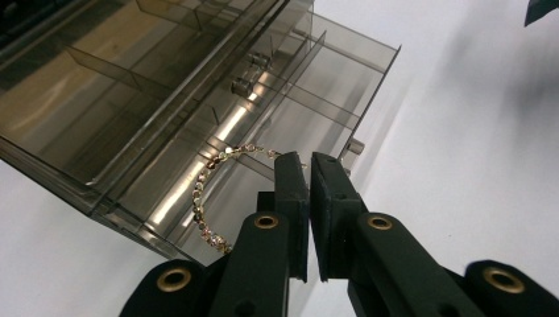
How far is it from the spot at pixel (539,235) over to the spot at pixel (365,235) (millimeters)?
About 240 mm
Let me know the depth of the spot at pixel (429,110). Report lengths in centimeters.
About 28.0 cm
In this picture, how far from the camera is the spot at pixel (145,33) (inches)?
About 9.9 in
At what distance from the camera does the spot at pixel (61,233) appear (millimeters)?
About 225 mm
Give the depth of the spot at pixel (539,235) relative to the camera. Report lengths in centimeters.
About 22.0 cm
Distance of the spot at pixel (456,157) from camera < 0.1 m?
No
